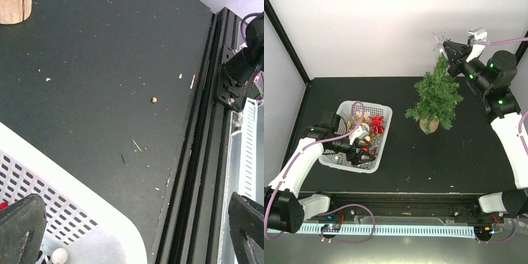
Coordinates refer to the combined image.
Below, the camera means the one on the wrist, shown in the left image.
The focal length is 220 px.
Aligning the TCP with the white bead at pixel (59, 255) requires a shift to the left.
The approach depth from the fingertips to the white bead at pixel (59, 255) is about 0.069 m.
